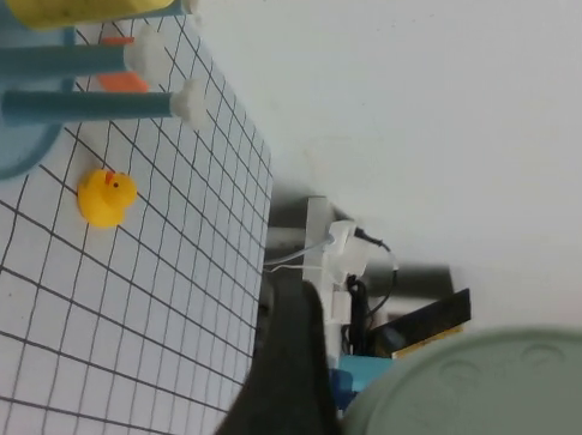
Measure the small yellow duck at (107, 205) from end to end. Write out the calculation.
Actual size ≈ 4.4 cm
Opposite edges: (107, 170), (107, 227)
Apparent size = 227 − 170 = 57 px
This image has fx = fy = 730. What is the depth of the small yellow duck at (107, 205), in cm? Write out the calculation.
Distance = focal length × actual size ÷ apparent size = 730 × 4.4 ÷ 57 = 56.4 cm
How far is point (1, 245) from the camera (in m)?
0.468
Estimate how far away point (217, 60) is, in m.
0.859
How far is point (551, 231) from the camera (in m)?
1.161
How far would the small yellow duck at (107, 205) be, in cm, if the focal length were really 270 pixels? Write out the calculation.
Distance = focal length × actual size ÷ apparent size = 270 × 4.4 ÷ 57 = 20.8 cm
